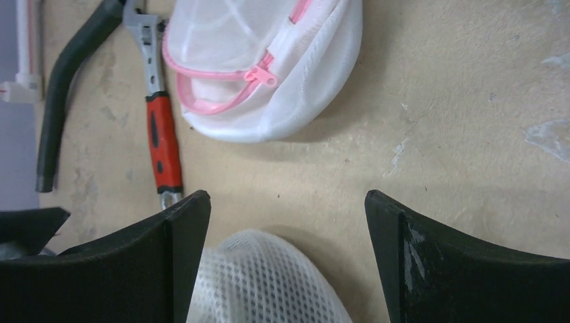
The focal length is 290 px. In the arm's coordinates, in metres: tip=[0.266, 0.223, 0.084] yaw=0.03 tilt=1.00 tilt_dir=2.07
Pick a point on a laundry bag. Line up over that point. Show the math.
Laundry bag: at (260, 55)
Going straight down, the gripper lands at: (348, 183)
Error right in the image ≈ -0.044 m
Error up in the image ≈ 0.087 m
Image right, in the arm's axes = (cos(yaw), sin(yaw)) = (cos(0.03), sin(0.03)) = (1.000, 0.030)
Image up, in the arm's axes = (-sin(yaw), cos(yaw)) = (-0.030, 1.000)
Move = error right × image right + error up × image up = -0.044 × (1.000, 0.030) + 0.087 × (-0.030, 1.000) = (-0.047, 0.086) m
Target = tip + move = (0.266, 0.223) + (-0.047, 0.086) = (0.219, 0.309) m
Length of the move = √((-0.047)² + 0.086²) = 0.098 m
Lined up before moving (within 0.02 m)? 0.098 ≥ 0.02, so no
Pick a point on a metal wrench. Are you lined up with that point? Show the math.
Metal wrench: at (145, 25)
Going straight down, the gripper lands at: (348, 183)
Error right in the image ≈ -0.220 m
Error up in the image ≈ 0.158 m
Image right, in the arm's axes = (cos(yaw), sin(yaw)) = (cos(0.03), sin(0.03)) = (1.000, 0.030)
Image up, in the arm's axes = (-sin(yaw), cos(yaw)) = (-0.030, 1.000)
Move = error right × image right + error up × image up = -0.220 × (1.000, 0.030) + 0.158 × (-0.030, 1.000) = (-0.225, 0.151) m
Target = tip + move = (0.266, 0.223) + (-0.225, 0.151) = (0.041, 0.374) m
Length of the move = √((-0.225)² + 0.151²) = 0.271 m
Lined up (within 0.02 m)? 0.271 ≥ 0.02, so no
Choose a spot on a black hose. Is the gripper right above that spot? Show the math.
Black hose: at (105, 19)
Going straight down, the gripper lands at: (348, 183)
Error right in the image ≈ -0.297 m
Error up in the image ≈ 0.181 m
Image right, in the arm's axes = (cos(yaw), sin(yaw)) = (cos(0.03), sin(0.03)) = (1.000, 0.030)
Image up, in the arm's axes = (-sin(yaw), cos(yaw)) = (-0.030, 1.000)
Move = error right × image right + error up × image up = -0.297 × (1.000, 0.030) + 0.181 × (-0.030, 1.000) = (-0.302, 0.172) m
Target = tip + move = (0.266, 0.223) + (-0.302, 0.172) = (-0.036, 0.395) m
Length of the move = √((-0.302)² + 0.172²) = 0.348 m
Lined up (within 0.02 m)? 0.348 ≥ 0.02, so no
